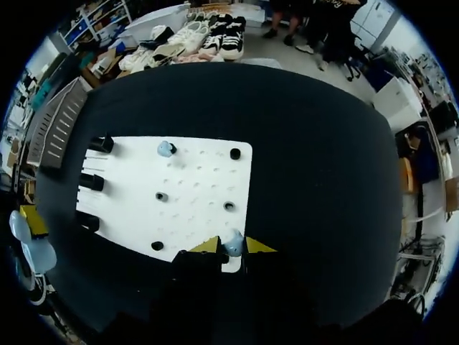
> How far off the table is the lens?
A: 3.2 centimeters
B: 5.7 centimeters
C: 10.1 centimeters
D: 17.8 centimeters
D
